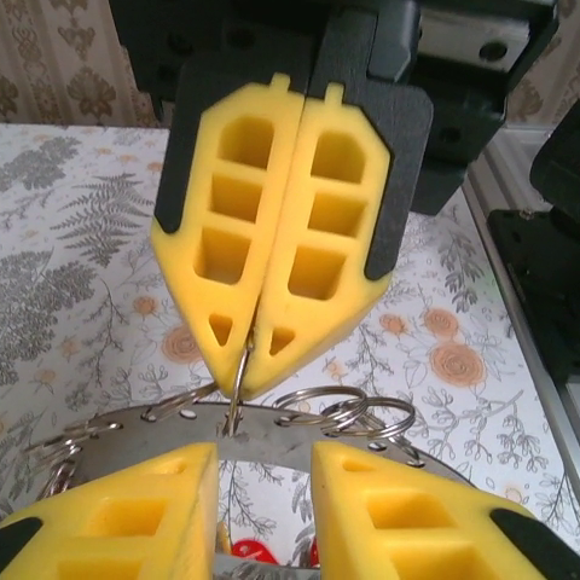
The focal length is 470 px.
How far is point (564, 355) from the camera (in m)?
0.341
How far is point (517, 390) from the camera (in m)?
0.331
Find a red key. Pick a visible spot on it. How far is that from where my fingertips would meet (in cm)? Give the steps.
Where the fingertips would meet: pixel (265, 463), depth ≈ 9.4 cm
Red key: pixel (245, 549), depth ≈ 25.9 cm
Forward = object depth - fingertip depth = 25.9 - 9.4 = 16.5 cm
Right of the fingertips ≈ -0.8 cm
Down from the fingertips ≈ 10.9 cm
Straight-line distance = √(forward² + right² + down²) = √(16.5² + (-0.8)² + 10.9²) = 19.8 cm
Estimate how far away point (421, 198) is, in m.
0.149
